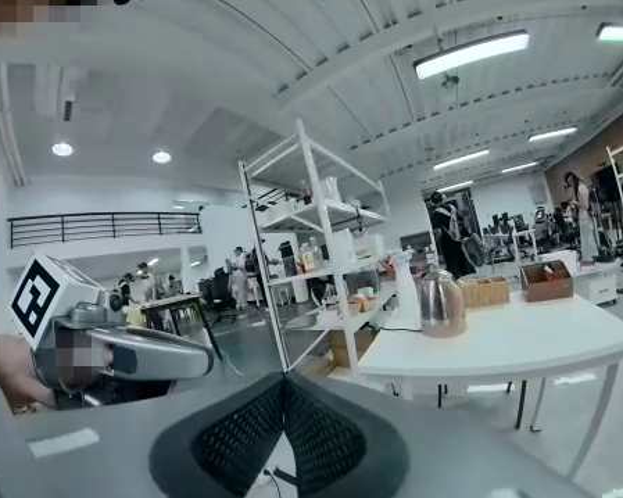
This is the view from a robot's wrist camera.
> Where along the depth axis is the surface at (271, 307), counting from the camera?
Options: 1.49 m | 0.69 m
1.49 m
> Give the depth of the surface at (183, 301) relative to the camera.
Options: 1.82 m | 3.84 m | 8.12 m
1.82 m
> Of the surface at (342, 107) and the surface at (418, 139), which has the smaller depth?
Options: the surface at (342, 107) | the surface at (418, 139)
the surface at (342, 107)
